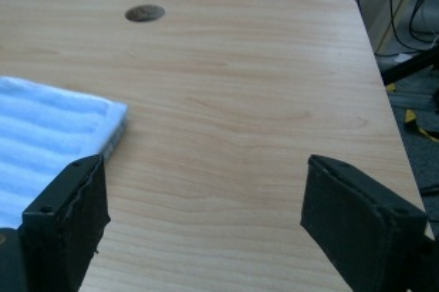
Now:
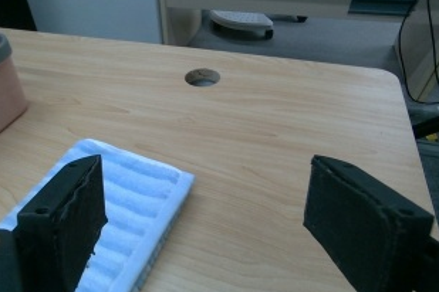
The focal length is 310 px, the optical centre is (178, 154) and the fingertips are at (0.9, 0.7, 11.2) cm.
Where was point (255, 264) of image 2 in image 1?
[201, 198]
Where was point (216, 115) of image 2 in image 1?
[159, 49]
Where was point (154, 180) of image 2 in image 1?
[79, 115]
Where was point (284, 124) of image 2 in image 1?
[236, 52]
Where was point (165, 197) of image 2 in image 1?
[91, 131]
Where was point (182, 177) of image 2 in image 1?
[112, 108]
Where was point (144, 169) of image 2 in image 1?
[68, 104]
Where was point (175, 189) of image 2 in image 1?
[104, 121]
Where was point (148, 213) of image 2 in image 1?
[70, 150]
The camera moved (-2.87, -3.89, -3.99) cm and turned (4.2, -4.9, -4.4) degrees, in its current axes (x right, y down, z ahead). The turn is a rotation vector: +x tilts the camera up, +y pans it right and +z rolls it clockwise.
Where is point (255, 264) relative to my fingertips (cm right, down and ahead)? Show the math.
In image 1: (201, 198)
Lens distortion: small
Corrected for the turn = (201, 198) rotated by (-4.2, 4.9, 4.4) degrees = (224, 225)
Disparity in y = 225 - 264 = -39 px
Pixels from centre = 225 - 154 = 71 px
Depth = (focal length * move down - pixels from centre * move ahead) / disparity = (310 * (-3.89) - 71 * (-3.99)) / (-39) = (-1205.9 - (-283.29)) / (-39) = -922.61 / (-39) = 23.7 cm
Right of the camera = (x - centre x) * depth / focal length = (255 - 178) * 23.7 / 310 = 5.9 cm
Down from the camera = (y - centre y) * depth / focal length = (264 - 154) * 23.7 / 310 = 8.4 cm
From the fingertips = (right, down, depth) - fingertips = (5.9, 8.4, 23.7) - (0.9, 0.7, 11.2) = (5.0, 7.7, 12.5) cm
Between the fingers? no
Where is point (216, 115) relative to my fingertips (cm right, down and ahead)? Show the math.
In image 1: (159, 49)
Lens distortion: small
Corrected for the turn = (159, 49) rotated by (-4.2, 4.9, 4.4) degrees = (193, 74)
Disparity in y = 74 - 115 = -41 px
Pixels from centre = 74 - 154 = -80 px
Depth = (focal length * move down - pixels from centre * move ahead) / disparity = (310 * (-3.89) - (-80) * (-3.99)) / (-41) = (-1205.9 - 319.2) / (-41) = -1525.1 / (-41) = 37.2 cm
Right of the camera = (x - centre x) * depth / focal length = (216 - 178) * 37.2 / 310 = 4.6 cm
Down from the camera = (y - centre y) * depth / focal length = (115 - 154) * 37.2 / 310 = -4.7 cm
From the fingertips = (right, down, depth) - fingertips = (4.6, -4.7, 37.2) - (0.9, 0.7, 11.2) = (3.7, -5.4, 26.0) cm
Between the fingers? no
